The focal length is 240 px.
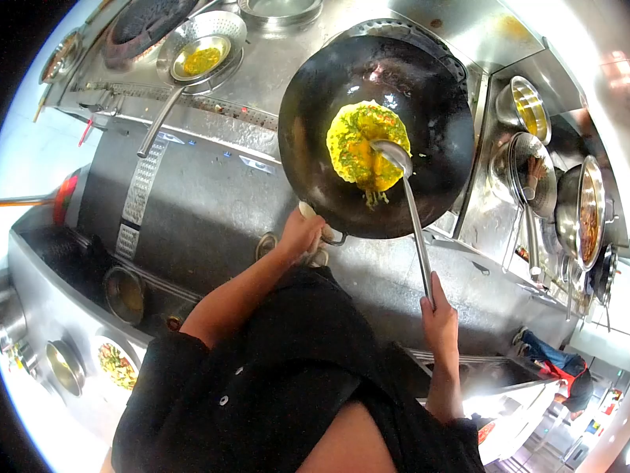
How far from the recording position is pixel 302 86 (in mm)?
427

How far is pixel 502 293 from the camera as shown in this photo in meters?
1.71

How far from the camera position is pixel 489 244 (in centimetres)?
70.1

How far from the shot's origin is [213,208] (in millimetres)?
1342

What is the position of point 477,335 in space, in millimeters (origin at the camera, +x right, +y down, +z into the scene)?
(1427, 883, 1675)

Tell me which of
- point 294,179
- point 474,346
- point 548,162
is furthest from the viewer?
point 474,346

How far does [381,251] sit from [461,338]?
1111 mm

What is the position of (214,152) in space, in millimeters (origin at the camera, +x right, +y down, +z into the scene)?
(-618, -508, 1325)

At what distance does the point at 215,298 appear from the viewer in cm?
37.4

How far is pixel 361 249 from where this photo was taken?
1478mm

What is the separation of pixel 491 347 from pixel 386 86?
2396 millimetres

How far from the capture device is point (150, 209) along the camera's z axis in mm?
1291

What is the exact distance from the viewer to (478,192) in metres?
0.68

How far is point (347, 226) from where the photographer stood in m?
0.55

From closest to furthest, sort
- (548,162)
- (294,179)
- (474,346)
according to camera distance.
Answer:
(294,179), (548,162), (474,346)

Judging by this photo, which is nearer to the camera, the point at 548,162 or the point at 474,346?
the point at 548,162

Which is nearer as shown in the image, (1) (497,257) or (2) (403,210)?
(2) (403,210)

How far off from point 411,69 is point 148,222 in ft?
5.17

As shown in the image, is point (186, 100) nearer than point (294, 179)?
No

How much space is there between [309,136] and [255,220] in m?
0.94

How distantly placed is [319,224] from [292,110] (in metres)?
0.24

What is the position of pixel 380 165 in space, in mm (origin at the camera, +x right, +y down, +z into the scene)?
(169, -191, 608)

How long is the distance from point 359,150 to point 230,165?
3.281 ft
